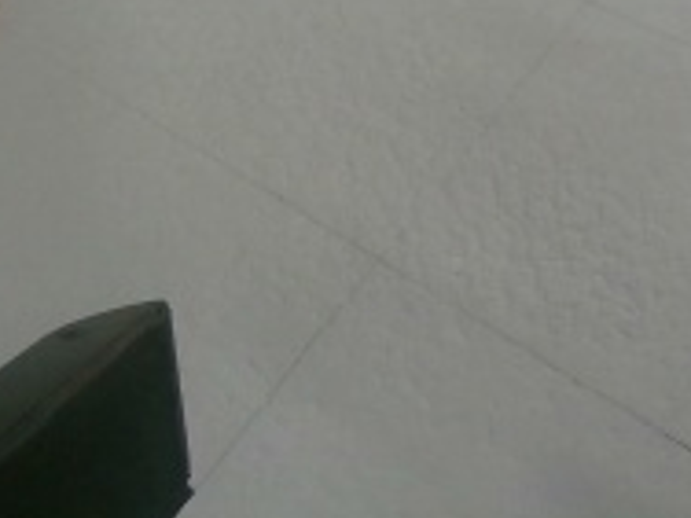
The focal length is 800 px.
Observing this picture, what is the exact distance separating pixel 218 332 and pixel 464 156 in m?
0.073

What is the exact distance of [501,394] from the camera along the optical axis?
0.170 m

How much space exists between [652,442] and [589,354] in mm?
23

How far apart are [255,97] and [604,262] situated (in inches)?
4.12

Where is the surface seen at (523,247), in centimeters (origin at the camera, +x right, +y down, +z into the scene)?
(4.2, -0.3, 18.4)

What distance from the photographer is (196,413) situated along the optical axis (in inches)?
7.38

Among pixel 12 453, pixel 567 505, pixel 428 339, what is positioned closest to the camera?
pixel 12 453

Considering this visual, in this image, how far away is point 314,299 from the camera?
0.192 m

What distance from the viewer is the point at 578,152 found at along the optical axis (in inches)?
7.53

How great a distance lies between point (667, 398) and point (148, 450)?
0.115m

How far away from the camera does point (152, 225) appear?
0.214 meters

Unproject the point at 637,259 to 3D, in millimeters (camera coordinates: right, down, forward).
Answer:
(67, 0, 175)

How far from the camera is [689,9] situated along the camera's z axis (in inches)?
7.95

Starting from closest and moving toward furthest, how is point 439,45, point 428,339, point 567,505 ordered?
1. point 567,505
2. point 428,339
3. point 439,45

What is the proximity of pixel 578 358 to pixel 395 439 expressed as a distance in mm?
44

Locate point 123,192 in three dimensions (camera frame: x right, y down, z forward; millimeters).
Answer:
(-55, -17, 221)

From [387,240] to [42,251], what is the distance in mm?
89

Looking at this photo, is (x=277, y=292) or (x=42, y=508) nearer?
(x=42, y=508)

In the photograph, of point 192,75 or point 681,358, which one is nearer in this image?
point 681,358

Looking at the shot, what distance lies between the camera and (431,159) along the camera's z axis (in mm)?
201

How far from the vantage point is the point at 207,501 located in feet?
0.584

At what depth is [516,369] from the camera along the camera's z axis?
0.563 ft

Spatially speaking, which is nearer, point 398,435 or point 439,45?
point 398,435
